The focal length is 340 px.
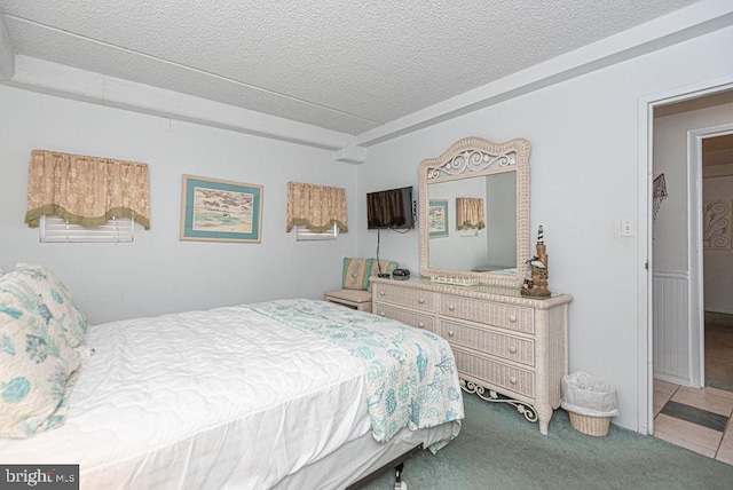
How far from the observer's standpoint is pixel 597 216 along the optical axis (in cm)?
241

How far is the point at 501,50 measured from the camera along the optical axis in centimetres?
237

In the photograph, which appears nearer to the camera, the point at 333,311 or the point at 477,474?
the point at 477,474

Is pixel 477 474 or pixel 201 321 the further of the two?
pixel 201 321

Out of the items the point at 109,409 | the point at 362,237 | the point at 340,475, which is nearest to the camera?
the point at 109,409

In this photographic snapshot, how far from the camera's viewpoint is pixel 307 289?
4090mm

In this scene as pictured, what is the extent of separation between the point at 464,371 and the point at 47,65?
3.89 m

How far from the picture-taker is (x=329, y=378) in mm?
1463

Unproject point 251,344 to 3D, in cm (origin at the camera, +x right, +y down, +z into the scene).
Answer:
(-60, 52, 178)

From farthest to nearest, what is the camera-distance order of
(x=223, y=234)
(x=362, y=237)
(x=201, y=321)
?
(x=362, y=237)
(x=223, y=234)
(x=201, y=321)

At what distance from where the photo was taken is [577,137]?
8.19ft

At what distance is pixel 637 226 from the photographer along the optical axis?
2230 millimetres

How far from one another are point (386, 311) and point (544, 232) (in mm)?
1630

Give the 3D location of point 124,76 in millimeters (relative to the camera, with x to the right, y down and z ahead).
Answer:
(-1938, -1351, 2713)

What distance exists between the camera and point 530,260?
8.38 ft

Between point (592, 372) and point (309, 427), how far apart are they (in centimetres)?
213

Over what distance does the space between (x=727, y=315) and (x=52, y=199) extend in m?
8.64

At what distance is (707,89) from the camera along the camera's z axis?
2004 mm

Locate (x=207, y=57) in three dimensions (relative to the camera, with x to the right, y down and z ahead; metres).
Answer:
(-1.14, -1.35, 2.44)

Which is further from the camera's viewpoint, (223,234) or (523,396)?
(223,234)

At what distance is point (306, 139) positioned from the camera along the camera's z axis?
3871 mm

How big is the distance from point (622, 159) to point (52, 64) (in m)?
4.12

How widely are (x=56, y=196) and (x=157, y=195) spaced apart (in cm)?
69
